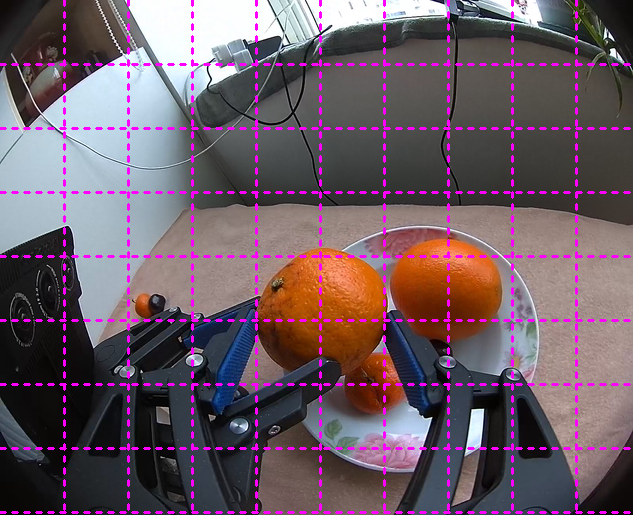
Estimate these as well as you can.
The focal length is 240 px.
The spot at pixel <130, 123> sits 31.5 centimetres from the camera.
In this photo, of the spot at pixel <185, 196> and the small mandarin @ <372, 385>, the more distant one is the spot at pixel <185, 196>.
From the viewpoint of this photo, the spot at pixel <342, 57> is 25.0 centimetres away.
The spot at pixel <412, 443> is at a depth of 10.0 centimetres.
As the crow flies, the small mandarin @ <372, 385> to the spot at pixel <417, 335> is 5.4 centimetres.
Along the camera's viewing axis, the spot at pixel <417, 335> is 9.1 centimetres out.
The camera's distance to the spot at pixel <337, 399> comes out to 14.0 centimetres.
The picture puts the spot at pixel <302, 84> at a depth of 28.5 centimetres.
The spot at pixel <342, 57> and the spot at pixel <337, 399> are 37.2 centimetres apart.
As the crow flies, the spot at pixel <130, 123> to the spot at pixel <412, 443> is 58.7 centimetres.
